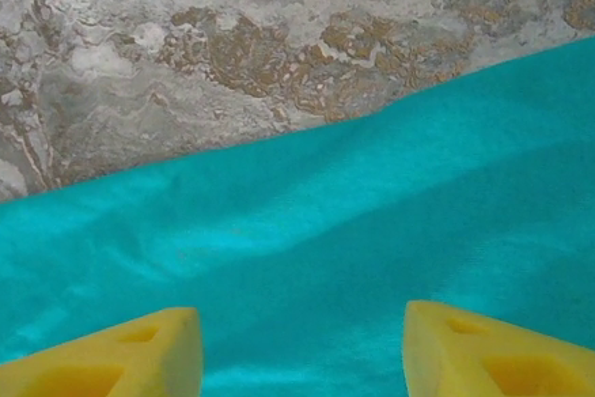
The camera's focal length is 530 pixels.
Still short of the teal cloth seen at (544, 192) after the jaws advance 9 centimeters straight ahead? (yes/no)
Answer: No
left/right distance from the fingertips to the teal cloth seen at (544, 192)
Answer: Best guess: 6.7 centimeters right.
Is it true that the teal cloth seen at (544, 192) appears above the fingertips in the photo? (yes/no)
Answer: Yes.
